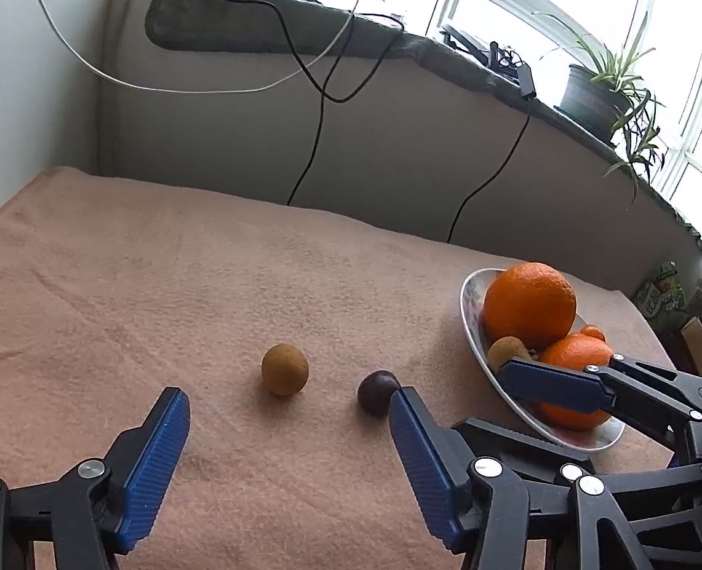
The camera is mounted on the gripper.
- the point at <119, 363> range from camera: 0.16 m
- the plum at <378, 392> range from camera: 0.19 m
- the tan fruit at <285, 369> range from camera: 0.18 m
